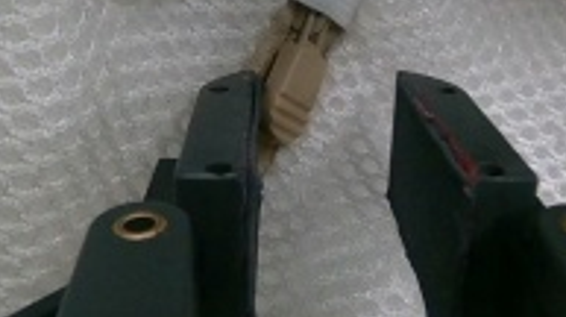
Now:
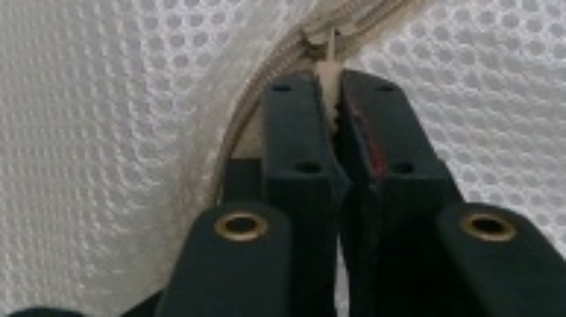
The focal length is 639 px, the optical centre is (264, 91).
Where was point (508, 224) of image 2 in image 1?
on the gripper
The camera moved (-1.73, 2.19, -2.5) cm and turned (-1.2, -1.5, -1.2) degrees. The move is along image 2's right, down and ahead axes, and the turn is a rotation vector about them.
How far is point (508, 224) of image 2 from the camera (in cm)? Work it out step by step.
Match in image 1: it moves with the camera, so can't triangulate
Depth by eye ≈ 7.1 cm
